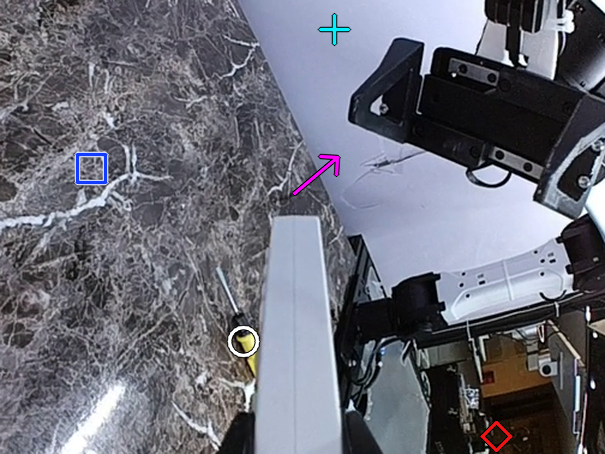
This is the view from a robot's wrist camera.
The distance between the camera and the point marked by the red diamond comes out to four hundred twelve centimetres.
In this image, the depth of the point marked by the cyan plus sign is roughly sixty-two centimetres.
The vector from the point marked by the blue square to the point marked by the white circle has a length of twenty centimetres.
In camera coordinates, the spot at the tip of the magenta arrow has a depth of seventy-four centimetres.
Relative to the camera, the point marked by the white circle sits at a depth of thirty-six centimetres.
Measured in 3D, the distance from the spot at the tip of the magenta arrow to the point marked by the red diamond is four hundred eighty-four centimetres.
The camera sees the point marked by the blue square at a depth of twenty-six centimetres.
